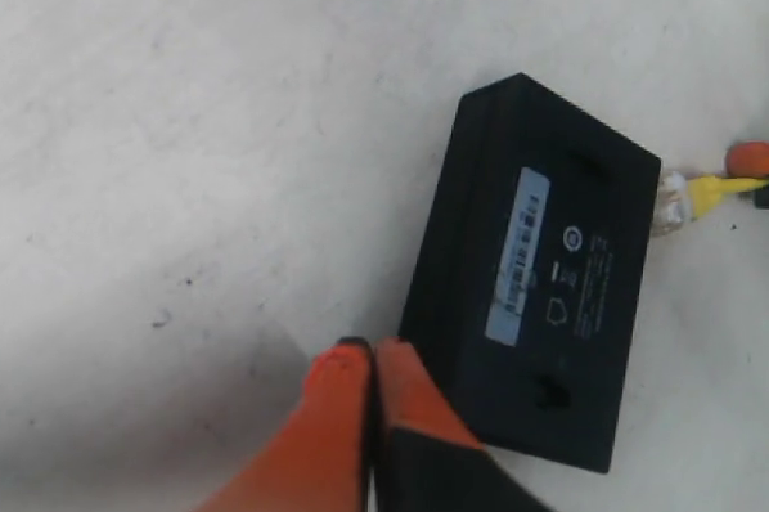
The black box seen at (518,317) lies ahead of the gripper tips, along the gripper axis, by 0.6 inches.
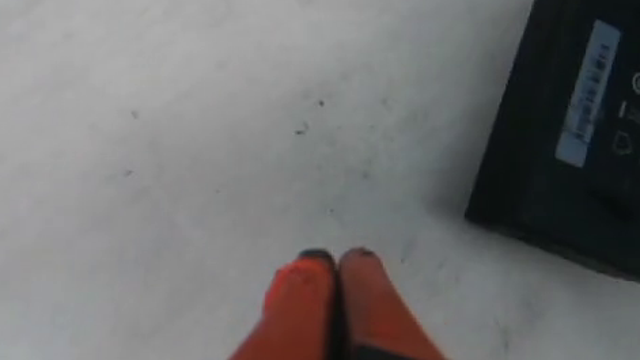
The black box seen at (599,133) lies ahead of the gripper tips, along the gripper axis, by 2.3 inches.
